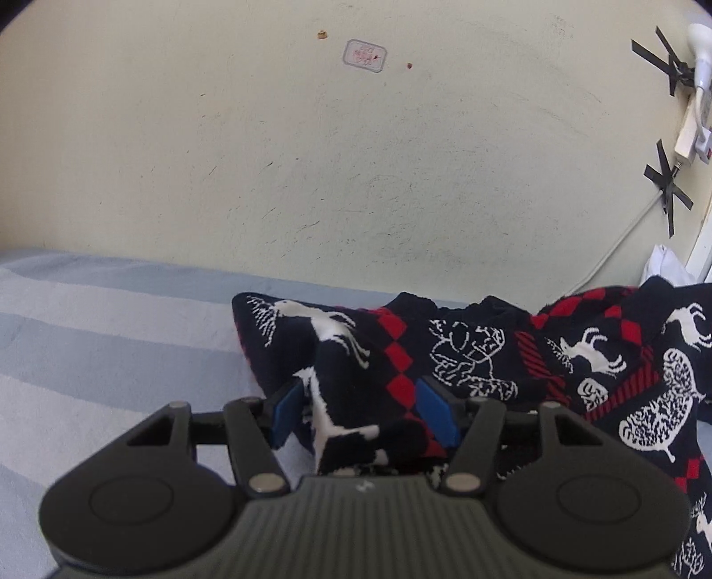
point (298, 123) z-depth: 25.1 cm
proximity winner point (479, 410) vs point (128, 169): point (479, 410)
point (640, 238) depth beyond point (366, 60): 14.8 cm
